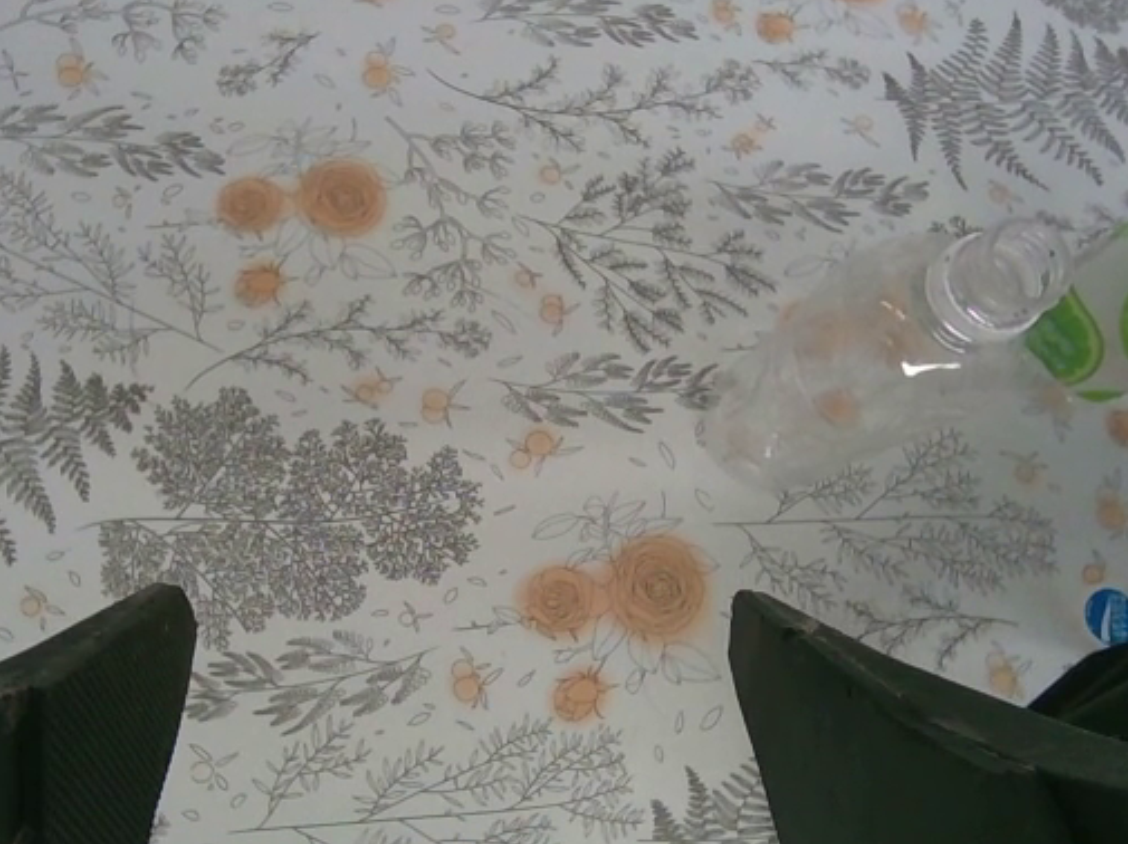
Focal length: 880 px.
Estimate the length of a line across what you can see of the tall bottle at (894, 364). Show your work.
True size ≈ 6.1 cm
Opposite edges: (851, 260), (922, 431)
Apparent size = √((922 − 851)² + (431 − 260)²) = 185 px
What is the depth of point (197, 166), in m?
0.393
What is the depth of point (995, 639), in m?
0.373
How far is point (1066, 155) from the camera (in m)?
0.431
